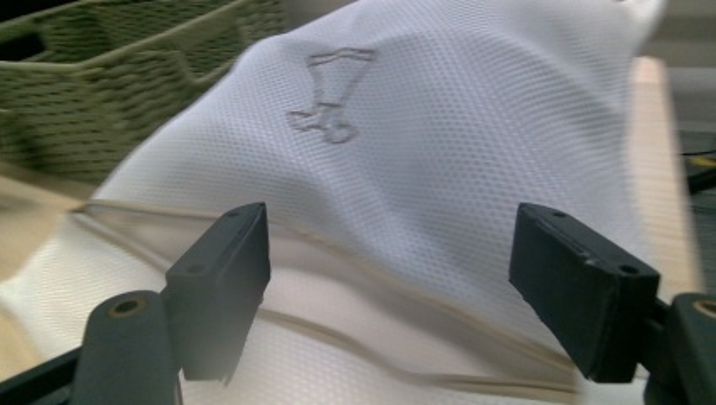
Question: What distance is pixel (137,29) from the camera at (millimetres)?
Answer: Approximately 550 millimetres.

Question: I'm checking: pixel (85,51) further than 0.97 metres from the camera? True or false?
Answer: False.

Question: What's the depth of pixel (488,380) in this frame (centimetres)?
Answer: Approximately 16.4 centimetres.

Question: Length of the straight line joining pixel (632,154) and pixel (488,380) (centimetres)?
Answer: Approximately 21.8 centimetres.

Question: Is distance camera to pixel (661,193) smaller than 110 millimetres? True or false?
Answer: False.

